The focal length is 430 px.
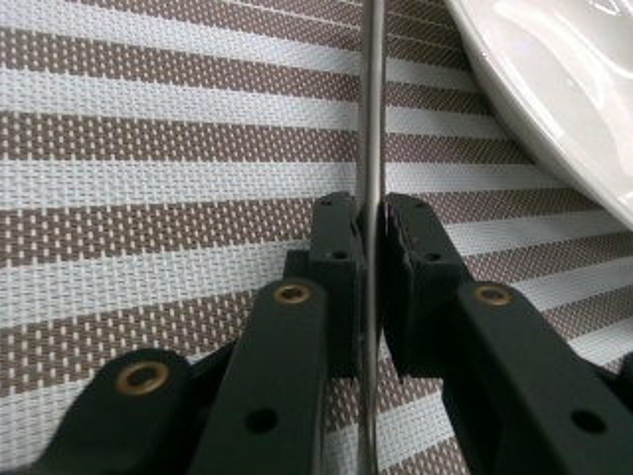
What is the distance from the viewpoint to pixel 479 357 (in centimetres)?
6.3

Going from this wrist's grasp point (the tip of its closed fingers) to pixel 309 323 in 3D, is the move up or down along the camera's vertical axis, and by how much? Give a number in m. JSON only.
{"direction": "down", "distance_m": 0.017}

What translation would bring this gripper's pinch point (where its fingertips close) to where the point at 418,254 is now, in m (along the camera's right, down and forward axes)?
(0.008, 0.008, -0.029)

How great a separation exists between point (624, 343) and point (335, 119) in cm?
13.0

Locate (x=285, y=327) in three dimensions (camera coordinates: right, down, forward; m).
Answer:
(-0.004, 0.013, 0.064)

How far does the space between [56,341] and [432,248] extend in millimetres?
71

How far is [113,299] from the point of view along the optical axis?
8.6cm

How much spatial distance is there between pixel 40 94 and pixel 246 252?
5.6 cm

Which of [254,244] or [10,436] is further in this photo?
[254,244]

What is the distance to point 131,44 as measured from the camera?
112mm

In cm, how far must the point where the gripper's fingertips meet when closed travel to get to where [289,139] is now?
3.2

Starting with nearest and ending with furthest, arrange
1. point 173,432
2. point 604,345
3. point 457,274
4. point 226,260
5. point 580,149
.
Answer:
point 173,432
point 457,274
point 226,260
point 604,345
point 580,149

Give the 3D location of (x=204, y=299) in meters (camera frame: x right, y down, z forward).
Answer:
(-0.024, 0.013, 0.094)

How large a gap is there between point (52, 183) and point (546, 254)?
0.151 m

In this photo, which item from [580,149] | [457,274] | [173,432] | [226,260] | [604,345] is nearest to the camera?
[173,432]

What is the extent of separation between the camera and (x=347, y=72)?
0.143m

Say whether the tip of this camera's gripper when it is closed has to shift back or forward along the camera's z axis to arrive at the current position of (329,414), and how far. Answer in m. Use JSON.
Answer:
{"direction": "back", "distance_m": 0.019}

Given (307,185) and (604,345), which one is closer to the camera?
(307,185)

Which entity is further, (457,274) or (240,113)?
(240,113)

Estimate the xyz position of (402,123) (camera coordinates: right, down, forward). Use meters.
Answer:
(0.029, -0.039, 0.144)

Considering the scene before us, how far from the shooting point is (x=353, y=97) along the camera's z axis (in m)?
0.139

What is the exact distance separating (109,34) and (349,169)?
0.071m

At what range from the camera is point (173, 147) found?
10.5 cm

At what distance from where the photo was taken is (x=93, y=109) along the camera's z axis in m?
0.101

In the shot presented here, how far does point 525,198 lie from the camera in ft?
0.517

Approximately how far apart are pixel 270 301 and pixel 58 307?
4.2cm

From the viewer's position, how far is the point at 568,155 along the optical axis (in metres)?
0.113
